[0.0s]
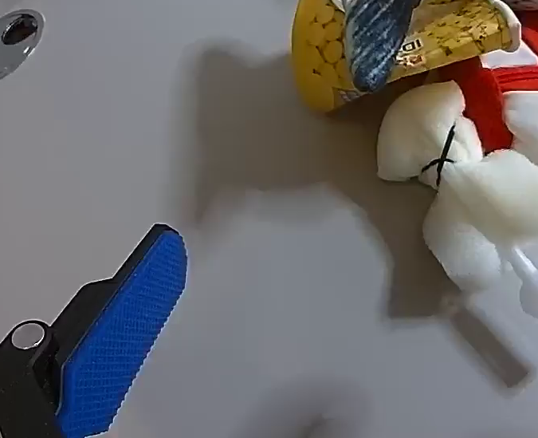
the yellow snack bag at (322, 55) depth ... 16.8cm
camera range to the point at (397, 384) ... 15.5cm
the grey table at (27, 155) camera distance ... 22.2cm
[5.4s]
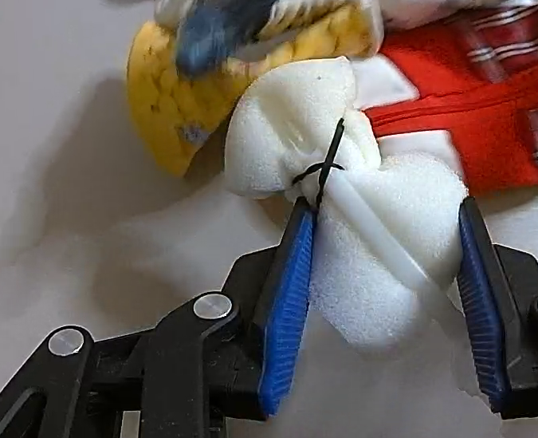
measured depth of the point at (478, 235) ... 9.6cm
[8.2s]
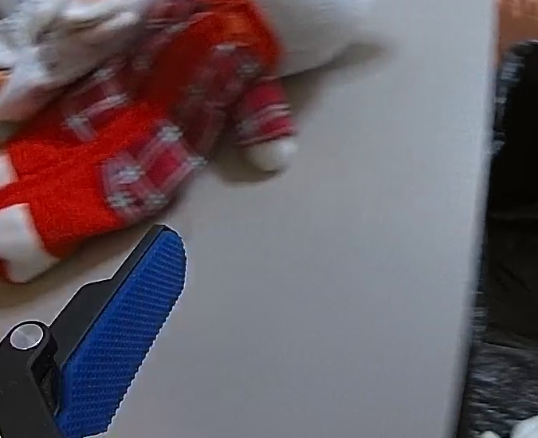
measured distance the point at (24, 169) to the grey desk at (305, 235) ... 13.2cm
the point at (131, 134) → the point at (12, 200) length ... 6.3cm
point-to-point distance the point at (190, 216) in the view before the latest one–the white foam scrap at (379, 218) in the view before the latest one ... 9.3cm
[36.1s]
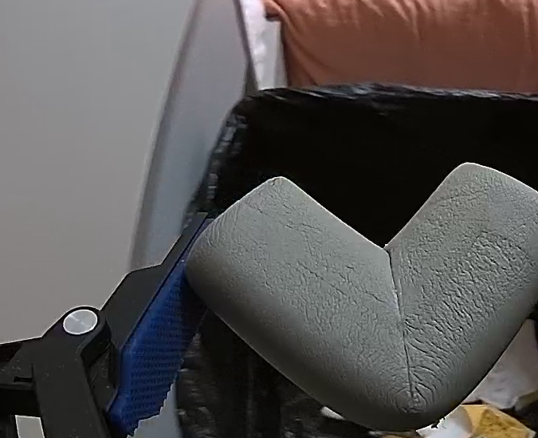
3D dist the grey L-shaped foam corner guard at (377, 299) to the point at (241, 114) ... 26.5cm
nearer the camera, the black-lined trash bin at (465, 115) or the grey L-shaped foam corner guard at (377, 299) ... the grey L-shaped foam corner guard
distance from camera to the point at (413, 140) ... 34.0cm
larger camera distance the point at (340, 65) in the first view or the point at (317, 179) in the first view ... the point at (317, 179) in the first view
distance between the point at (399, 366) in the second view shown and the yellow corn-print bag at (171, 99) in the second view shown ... 11.4cm
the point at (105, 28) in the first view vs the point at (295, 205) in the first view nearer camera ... the point at (295, 205) in the first view
